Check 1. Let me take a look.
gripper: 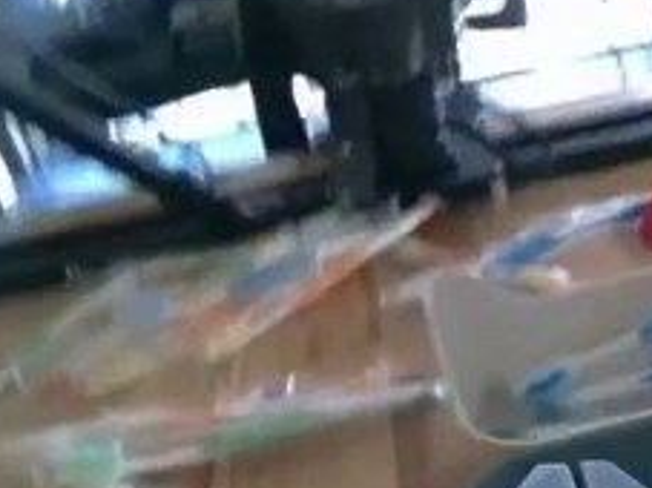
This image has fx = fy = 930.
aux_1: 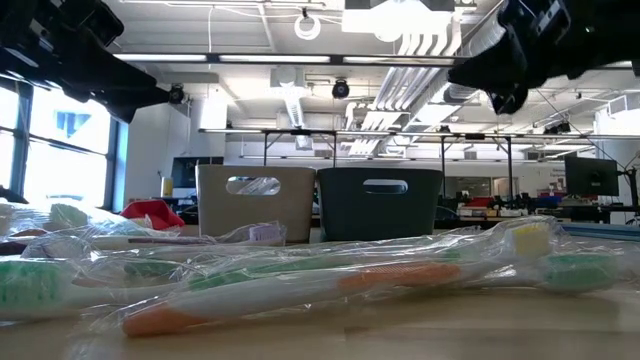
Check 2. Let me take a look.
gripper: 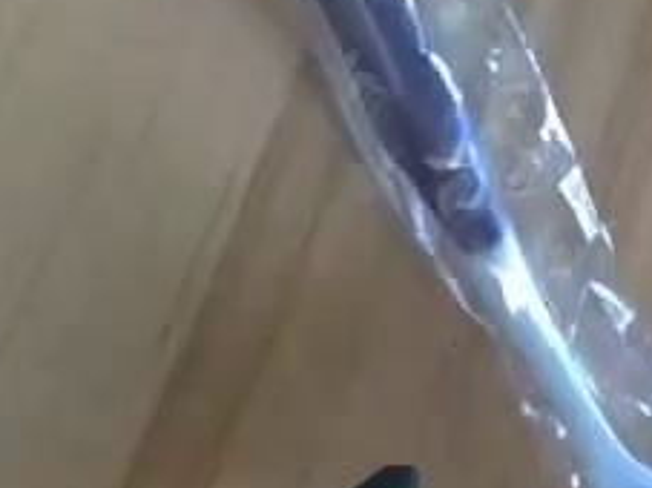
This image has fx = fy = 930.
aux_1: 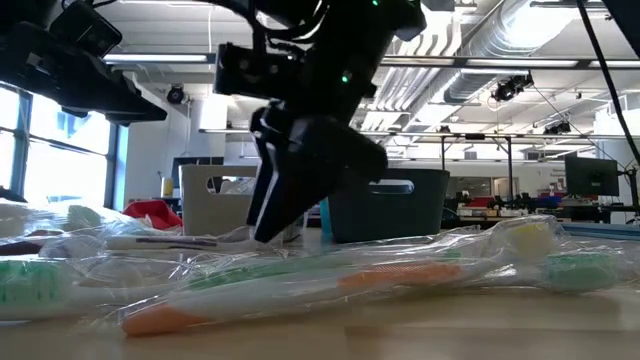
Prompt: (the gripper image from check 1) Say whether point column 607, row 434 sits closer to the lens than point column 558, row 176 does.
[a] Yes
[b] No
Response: a

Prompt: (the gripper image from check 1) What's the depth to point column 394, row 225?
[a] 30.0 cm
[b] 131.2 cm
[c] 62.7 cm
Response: c

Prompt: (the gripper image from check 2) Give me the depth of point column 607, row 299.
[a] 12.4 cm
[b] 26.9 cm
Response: a

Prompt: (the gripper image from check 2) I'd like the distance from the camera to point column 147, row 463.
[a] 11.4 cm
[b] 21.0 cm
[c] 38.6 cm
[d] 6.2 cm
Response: a

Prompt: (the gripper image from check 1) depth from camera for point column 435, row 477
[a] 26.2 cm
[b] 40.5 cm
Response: b

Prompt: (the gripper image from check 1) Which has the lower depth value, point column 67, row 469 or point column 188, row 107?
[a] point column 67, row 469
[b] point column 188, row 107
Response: a

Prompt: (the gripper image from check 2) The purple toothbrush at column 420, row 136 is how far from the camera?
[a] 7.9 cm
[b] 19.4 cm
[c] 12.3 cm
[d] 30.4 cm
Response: c

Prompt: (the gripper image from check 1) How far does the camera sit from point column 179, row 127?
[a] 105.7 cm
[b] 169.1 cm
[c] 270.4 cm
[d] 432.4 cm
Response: a

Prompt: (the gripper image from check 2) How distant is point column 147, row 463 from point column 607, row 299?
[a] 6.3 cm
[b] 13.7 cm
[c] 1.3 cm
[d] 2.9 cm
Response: a

